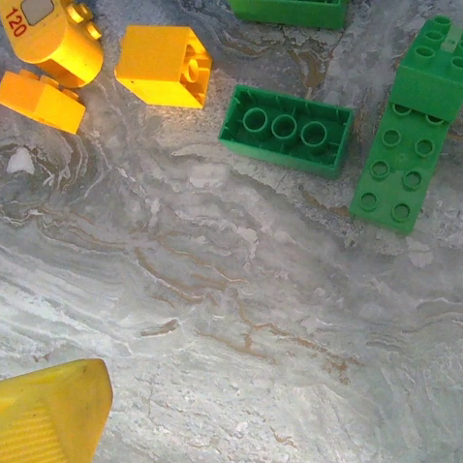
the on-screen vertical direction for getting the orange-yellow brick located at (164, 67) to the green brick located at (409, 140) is down
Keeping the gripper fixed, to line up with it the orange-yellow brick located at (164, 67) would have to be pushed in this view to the right.
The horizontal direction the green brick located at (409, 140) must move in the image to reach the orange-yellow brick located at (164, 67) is left.
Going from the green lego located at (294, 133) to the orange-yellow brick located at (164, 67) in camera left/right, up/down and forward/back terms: 0.07 metres left, 0.04 metres up and 0.01 metres forward.
